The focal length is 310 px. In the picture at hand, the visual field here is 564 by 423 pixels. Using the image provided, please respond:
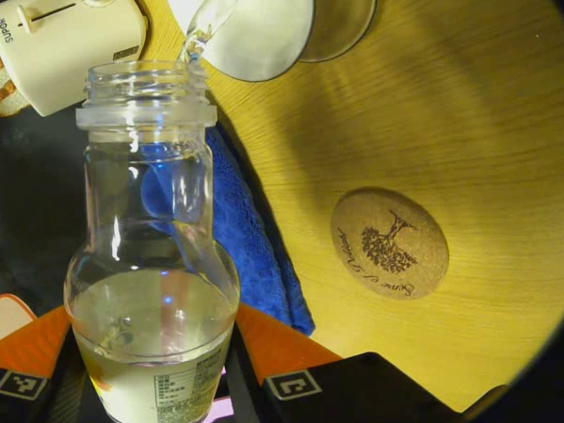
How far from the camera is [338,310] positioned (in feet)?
0.843

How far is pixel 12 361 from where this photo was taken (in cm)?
5.6

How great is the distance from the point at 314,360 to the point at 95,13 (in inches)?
13.07

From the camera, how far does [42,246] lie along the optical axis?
355 millimetres

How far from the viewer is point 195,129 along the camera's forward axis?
0.253ft

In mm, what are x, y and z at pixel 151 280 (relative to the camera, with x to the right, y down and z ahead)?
(-35, 23, 77)

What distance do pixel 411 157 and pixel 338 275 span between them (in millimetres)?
131

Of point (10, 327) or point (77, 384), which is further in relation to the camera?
point (10, 327)

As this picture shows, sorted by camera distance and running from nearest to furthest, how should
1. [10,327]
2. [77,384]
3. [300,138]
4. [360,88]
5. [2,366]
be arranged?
1. [2,366]
2. [77,384]
3. [360,88]
4. [300,138]
5. [10,327]

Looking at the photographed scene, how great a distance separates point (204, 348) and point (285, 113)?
0.478 feet

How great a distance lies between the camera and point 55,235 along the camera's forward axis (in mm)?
367

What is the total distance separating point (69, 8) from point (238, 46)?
19.0cm

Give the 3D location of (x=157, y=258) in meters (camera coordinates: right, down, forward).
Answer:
(-0.034, 0.016, 0.078)

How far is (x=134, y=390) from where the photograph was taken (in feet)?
0.268

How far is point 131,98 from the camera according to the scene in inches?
2.48

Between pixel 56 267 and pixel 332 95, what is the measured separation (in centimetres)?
47.2

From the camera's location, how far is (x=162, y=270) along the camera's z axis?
0.079 metres

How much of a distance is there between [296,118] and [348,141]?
39 mm

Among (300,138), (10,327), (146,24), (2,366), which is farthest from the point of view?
(10,327)

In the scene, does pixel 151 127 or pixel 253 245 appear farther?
pixel 253 245

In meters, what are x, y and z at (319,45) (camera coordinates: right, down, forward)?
(0.025, -0.083, 0.121)

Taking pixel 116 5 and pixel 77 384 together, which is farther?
pixel 116 5

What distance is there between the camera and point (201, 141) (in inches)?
3.24
